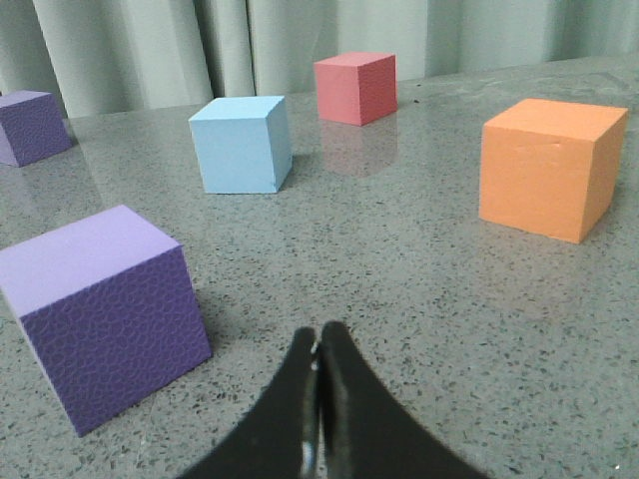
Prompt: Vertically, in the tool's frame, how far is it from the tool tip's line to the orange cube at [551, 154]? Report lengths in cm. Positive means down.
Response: -1.5

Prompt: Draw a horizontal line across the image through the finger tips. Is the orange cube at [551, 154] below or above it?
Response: above

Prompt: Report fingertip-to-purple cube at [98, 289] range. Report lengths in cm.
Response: 10.6

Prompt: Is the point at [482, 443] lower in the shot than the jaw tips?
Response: yes

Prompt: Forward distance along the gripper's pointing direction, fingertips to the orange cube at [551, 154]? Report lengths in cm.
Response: 16.4

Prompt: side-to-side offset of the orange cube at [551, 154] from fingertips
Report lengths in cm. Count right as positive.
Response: 12.1

